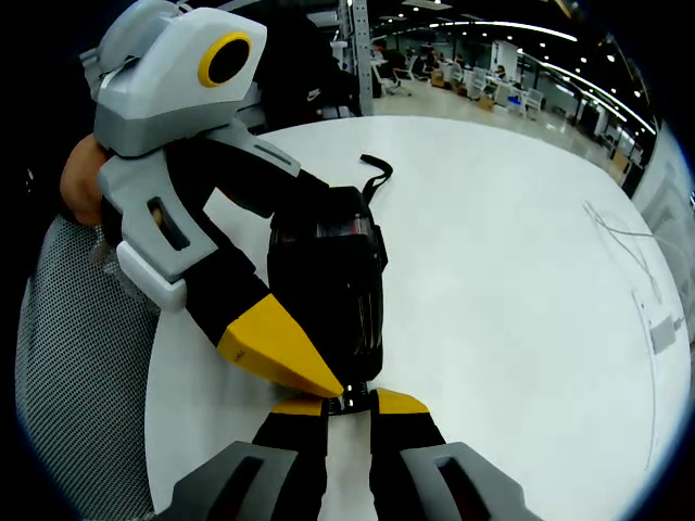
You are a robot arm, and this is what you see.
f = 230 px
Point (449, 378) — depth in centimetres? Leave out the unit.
12.5
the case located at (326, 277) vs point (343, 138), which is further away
point (343, 138)
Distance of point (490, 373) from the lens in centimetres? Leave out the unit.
12.2
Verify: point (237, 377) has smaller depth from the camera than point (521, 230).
Yep.
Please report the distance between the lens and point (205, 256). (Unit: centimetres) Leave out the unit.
6.8
